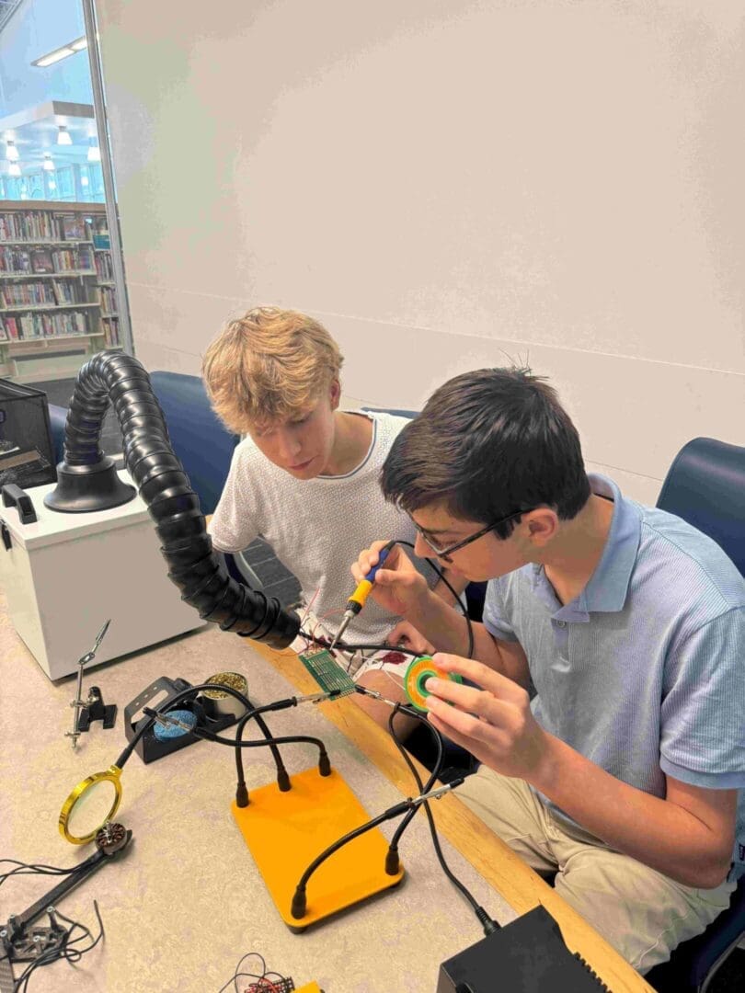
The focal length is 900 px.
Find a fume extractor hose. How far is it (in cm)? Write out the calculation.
Pixel: (158, 495)
Edge pixels: (76, 380), (273, 647)
Size in the image = √((273 − 76)² + (647 − 380)²) = 332 px
Physical size ≈ 39.4 cm
Distance = focal length × physical size / size in the image = 900 × 39.4 / 332 = 106.8 cm
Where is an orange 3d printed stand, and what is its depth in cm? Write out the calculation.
Pixel: (306, 838)
Edge pixels: (260, 789), (361, 900)
Size in the image = √((361 − 260)² + (900 − 789)²) = 150 px
Physical size ≈ 15.0 cm
Distance = focal length × physical size / size in the image = 900 × 15.0 / 150 = 90.0 cm
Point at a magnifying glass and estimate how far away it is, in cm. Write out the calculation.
Pixel: (108, 781)
Edge pixels: (61, 833), (218, 684)
Size in the image = √((218 − 61)² + (833 − 684)²) = 216 px
Physical size ≈ 22.2 cm
Distance = focal length × physical size / size in the image = 900 × 22.2 / 216 = 92.5 cm
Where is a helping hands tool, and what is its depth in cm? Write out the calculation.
Pixel: (92, 698)
Edge pixels: (75, 747), (109, 618)
Size in the image = √((109 − 75)² + (747 − 618)²) = 133 px
Physical size ≈ 16.1 cm
Distance = focal length × physical size / size in the image = 900 × 16.1 / 133 = 108.9 cm
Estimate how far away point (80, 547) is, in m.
1.192
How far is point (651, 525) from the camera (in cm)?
98.2
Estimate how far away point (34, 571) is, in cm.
115.5
